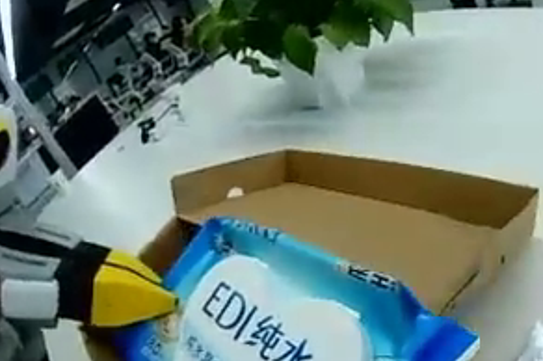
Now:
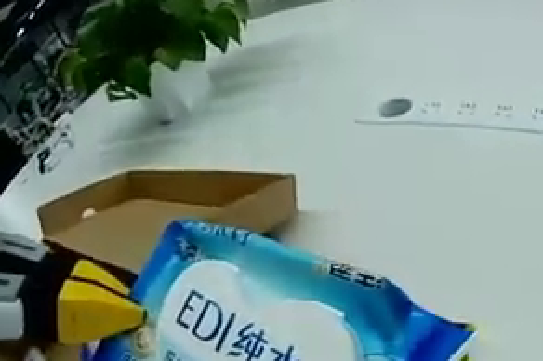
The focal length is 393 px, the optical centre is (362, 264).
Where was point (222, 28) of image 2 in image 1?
[393, 14]
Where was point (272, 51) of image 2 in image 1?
[427, 51]
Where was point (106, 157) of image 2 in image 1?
[233, 135]
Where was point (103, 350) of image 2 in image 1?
moved
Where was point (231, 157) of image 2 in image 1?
[416, 158]
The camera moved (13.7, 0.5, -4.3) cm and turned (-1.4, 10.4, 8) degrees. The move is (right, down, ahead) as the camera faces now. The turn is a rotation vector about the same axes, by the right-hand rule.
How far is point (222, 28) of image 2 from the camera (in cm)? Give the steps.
In image 1: (393, 14)
Lens distortion: too large to triangulate
Depth ≈ 53.8 cm
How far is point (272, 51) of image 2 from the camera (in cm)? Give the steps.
In image 1: (427, 51)
Lens distortion: too large to triangulate
Depth ≈ 73.2 cm
